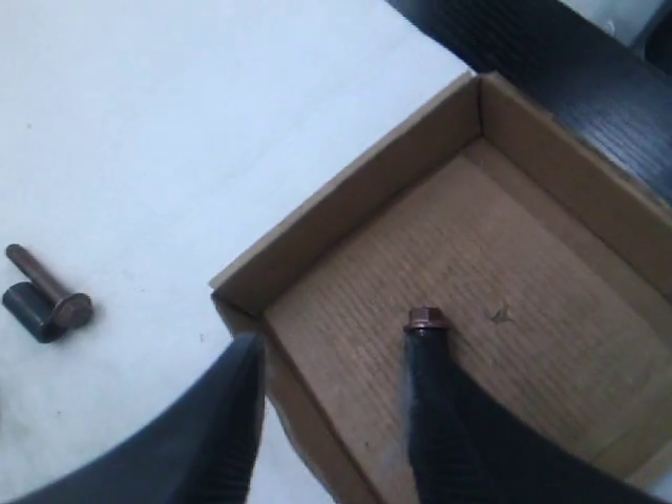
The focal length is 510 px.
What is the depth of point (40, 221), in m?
0.323
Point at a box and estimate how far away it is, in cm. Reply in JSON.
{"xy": [347, 209], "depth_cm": 24.8}
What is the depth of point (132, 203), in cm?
31.0
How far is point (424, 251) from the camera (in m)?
0.251
